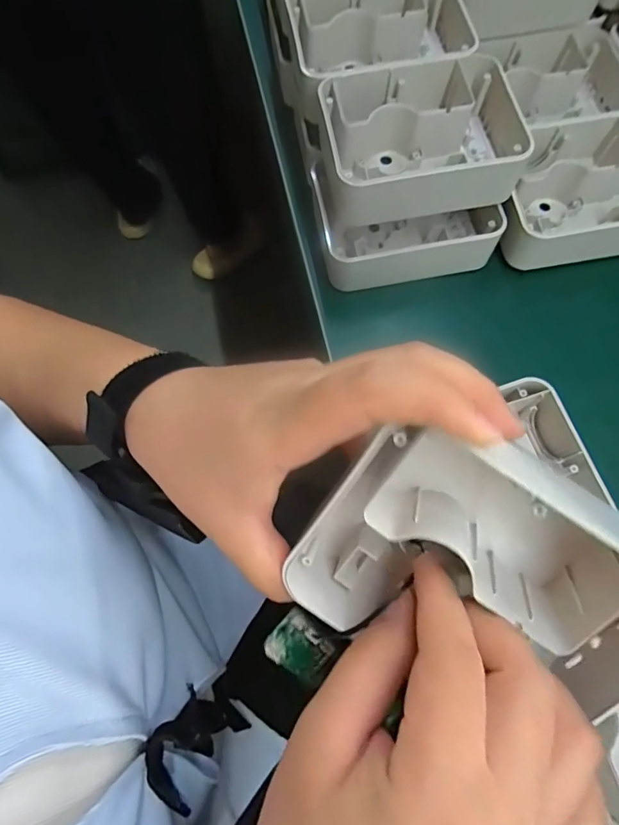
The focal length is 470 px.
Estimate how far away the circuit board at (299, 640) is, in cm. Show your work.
Edge pixels: (271, 632), (320, 675)
Real size ≈ 3.1 cm
Size in the image = √((320 − 271)² + (675 − 632)²) = 65 px
Distance from the camera = focal length × real size / size in the image = 470 × 3.1 / 65 = 22.4 cm
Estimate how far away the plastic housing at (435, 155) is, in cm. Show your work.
Edge pixels: (321, 156), (526, 123)
Real size ≈ 14.5 cm
Size in the image = √((526 − 321)² + (156 − 123)²) = 208 px
Distance from the camera = focal length × real size / size in the image = 470 × 14.5 / 208 = 32.8 cm
